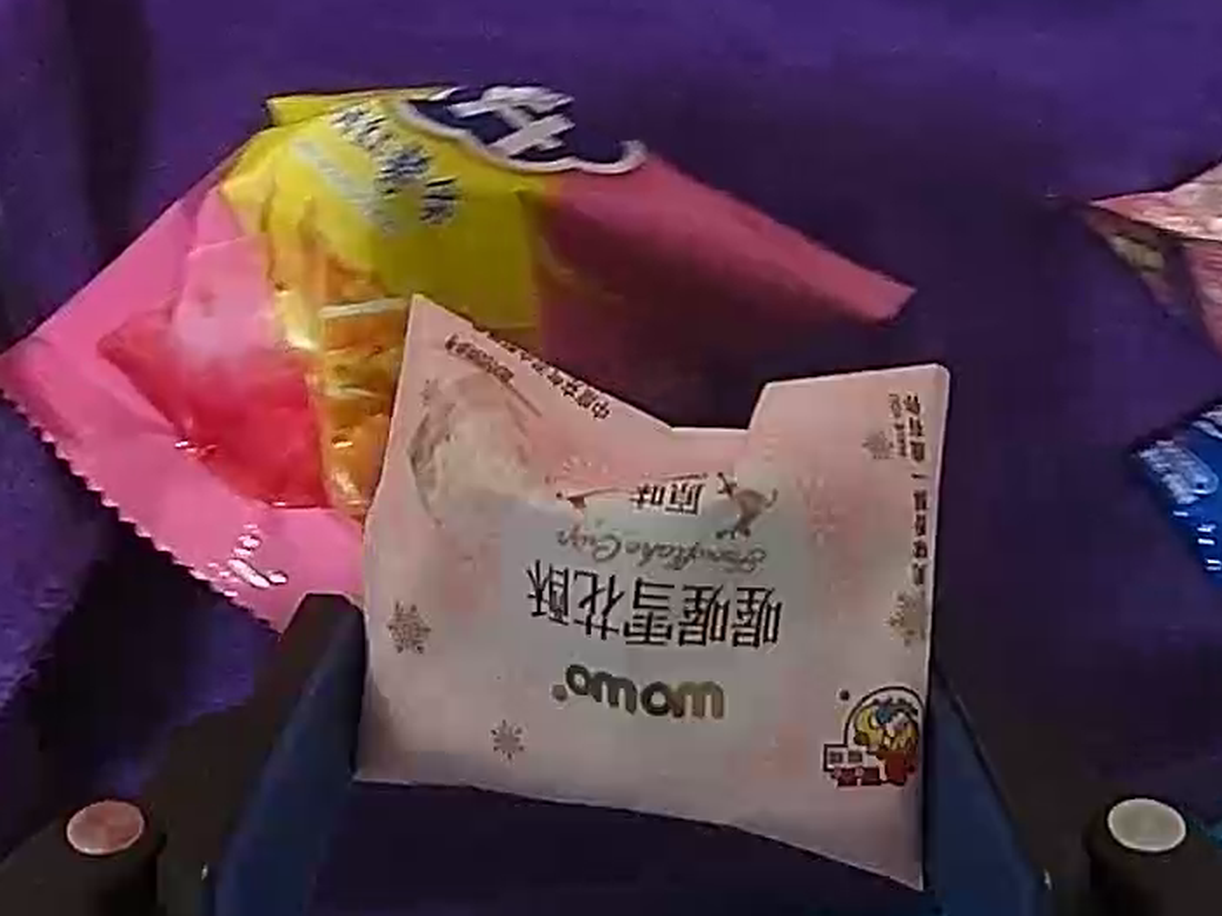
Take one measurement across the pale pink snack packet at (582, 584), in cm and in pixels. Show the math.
True span ≈ 5.5 cm
Edge pixels: (362, 557), (930, 628)
Span in pixels = √((930 − 362)² + (628 − 557)²) = 572 px
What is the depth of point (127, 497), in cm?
14.3
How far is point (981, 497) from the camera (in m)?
0.20
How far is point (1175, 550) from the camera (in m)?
0.20
